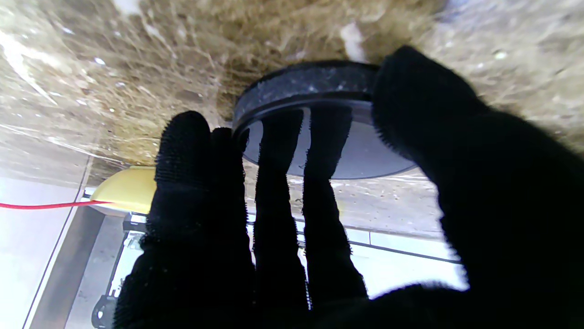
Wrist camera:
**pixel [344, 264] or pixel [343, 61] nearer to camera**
pixel [343, 61]

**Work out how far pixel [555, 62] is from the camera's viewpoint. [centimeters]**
6.9

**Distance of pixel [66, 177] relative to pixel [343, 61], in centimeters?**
42.3

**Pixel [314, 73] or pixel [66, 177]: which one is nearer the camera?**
pixel [314, 73]

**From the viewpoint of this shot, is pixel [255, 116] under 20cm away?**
yes

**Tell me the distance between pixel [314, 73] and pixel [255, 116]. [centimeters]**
2.6

